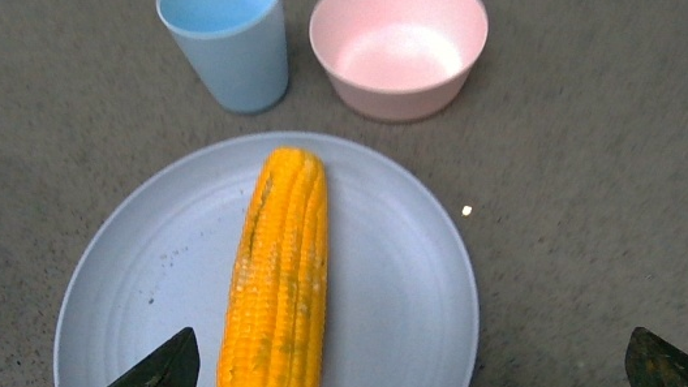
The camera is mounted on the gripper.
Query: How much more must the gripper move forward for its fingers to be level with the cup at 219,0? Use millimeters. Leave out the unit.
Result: 301
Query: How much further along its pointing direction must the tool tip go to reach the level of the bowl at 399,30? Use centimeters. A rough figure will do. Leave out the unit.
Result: 34
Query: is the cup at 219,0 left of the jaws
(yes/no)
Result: yes
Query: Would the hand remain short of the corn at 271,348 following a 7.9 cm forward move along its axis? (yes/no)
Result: yes
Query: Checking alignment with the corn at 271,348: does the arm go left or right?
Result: left
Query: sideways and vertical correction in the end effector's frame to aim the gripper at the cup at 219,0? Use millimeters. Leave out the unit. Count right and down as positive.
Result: (-104, -26)
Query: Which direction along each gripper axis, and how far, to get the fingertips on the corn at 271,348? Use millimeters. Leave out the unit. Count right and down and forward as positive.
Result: (-49, 99, 102)
